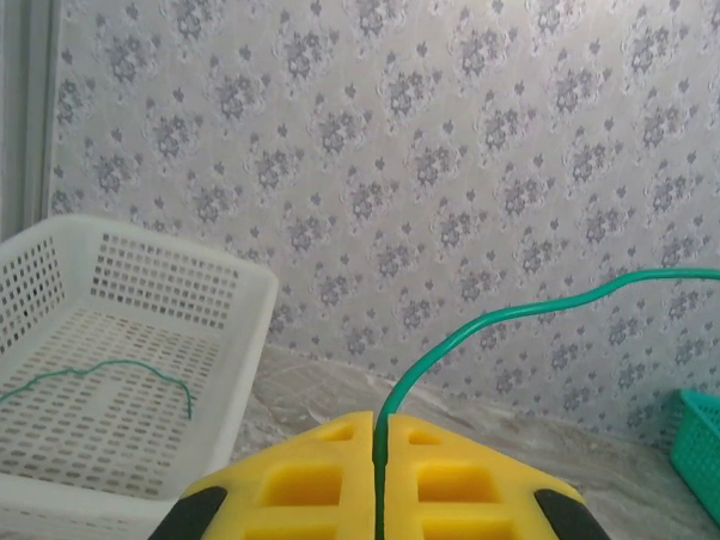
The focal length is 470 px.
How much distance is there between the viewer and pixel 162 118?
51.9 cm

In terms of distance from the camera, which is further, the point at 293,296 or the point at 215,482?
the point at 293,296

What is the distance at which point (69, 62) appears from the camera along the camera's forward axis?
1.617ft

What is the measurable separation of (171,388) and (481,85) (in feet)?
1.529

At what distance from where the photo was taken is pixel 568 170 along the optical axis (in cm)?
54.7

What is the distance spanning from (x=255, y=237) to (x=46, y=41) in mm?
287

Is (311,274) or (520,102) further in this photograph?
(311,274)

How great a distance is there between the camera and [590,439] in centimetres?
68.3

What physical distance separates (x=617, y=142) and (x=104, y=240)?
0.614 meters

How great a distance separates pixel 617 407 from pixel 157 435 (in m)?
0.651

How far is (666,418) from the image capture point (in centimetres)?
72.6

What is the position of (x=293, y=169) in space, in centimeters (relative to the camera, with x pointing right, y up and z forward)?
(-7.7, 11.7, 54.4)

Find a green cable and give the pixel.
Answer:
[484, 320]

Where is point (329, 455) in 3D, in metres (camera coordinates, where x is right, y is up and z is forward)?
(-0.005, -0.029, 0.074)

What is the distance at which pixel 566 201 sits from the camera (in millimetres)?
564

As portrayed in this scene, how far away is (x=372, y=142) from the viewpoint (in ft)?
1.743

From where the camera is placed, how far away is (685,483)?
65.9 centimetres

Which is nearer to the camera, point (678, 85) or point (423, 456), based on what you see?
point (423, 456)
